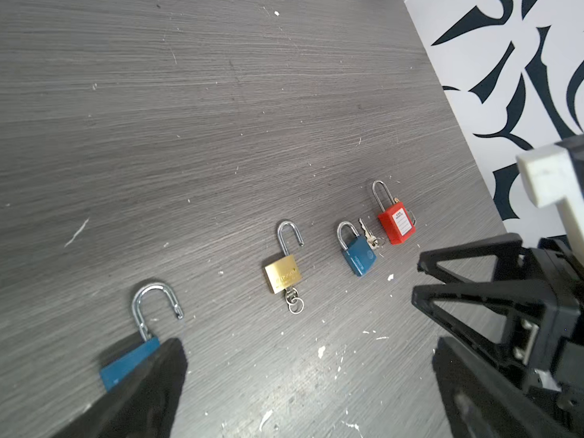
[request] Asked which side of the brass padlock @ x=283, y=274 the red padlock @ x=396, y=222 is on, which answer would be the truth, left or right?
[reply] Right
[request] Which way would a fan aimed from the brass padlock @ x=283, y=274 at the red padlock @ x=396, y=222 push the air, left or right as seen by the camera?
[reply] Right
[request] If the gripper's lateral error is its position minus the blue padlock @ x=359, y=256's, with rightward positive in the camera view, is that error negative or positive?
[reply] Negative
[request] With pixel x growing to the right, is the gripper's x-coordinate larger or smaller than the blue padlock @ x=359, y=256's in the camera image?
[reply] Smaller
